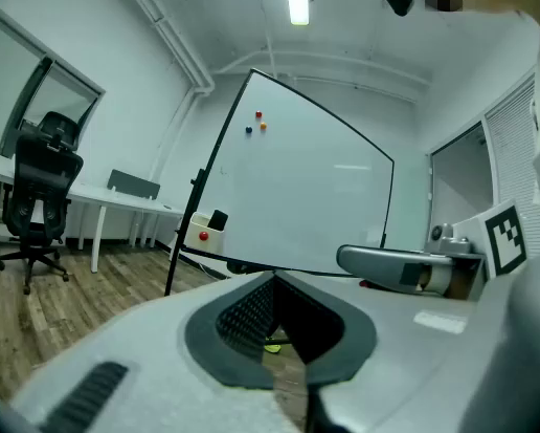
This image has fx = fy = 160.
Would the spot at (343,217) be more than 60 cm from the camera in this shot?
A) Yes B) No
A) Yes
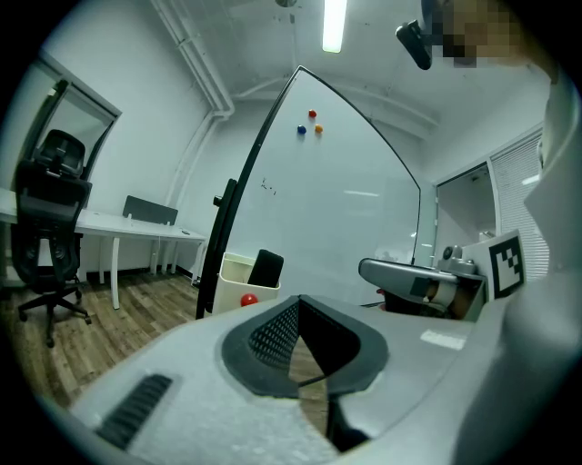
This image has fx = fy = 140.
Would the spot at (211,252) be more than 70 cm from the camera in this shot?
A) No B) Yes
A) No
